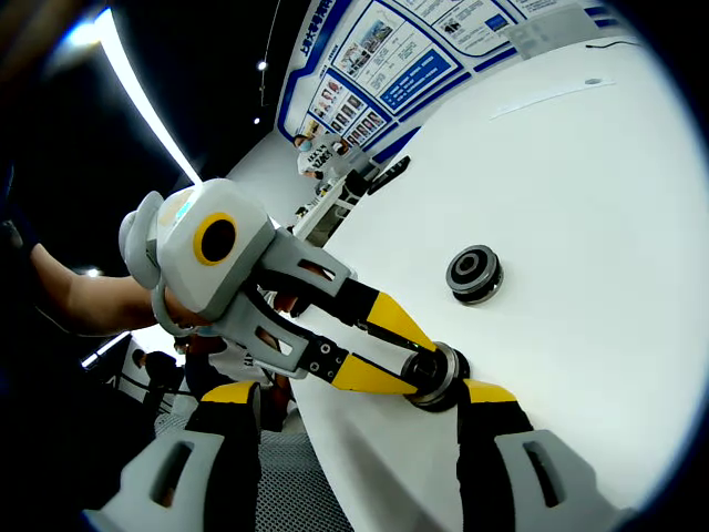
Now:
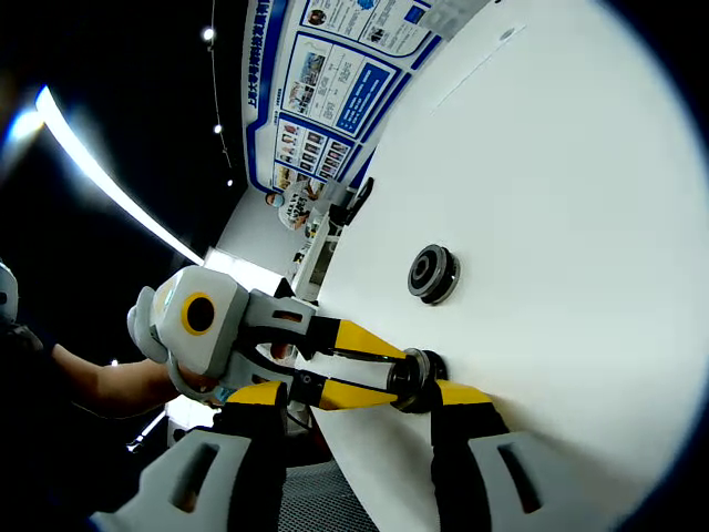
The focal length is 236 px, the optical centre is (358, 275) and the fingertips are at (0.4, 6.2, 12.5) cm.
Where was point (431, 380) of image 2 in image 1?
[459, 380]
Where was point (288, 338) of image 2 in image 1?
[311, 295]
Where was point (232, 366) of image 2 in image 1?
[233, 310]
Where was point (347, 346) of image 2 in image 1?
[380, 322]
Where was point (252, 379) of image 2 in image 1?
[255, 331]
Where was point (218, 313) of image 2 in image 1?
[238, 244]
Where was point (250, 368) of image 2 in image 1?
[256, 318]
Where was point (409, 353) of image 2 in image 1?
[438, 346]
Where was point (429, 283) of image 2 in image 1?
[474, 282]
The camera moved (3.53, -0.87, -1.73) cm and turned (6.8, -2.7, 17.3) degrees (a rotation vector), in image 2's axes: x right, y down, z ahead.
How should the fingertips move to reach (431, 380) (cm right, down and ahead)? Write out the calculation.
Match in image 1: (459, 380)
Lens distortion: too large to triangulate
Depth by eye ≈ 12.2 cm
Right of the camera ≈ 4.2 cm
Down from the camera ≈ 6.1 cm
From the fingertips = (right, down, depth) − fingertips = (4.2, 6.1, 12.2) − (0.4, 6.2, 12.5) = (3.8, -0.1, -0.3) cm
Between the fingers? maybe
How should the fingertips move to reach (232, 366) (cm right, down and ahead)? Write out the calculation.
Match in image 1: (233, 310)
Lens distortion: too large to triangulate
Depth by eye ≈ 14.9 cm
Right of the camera ≈ -9.5 cm
Down from the camera ≈ 6.8 cm
From the fingertips = (right, down, depth) − fingertips = (-9.5, 6.8, 14.9) − (0.4, 6.2, 12.5) = (-9.9, 0.6, 2.4) cm
Between the fingers? no
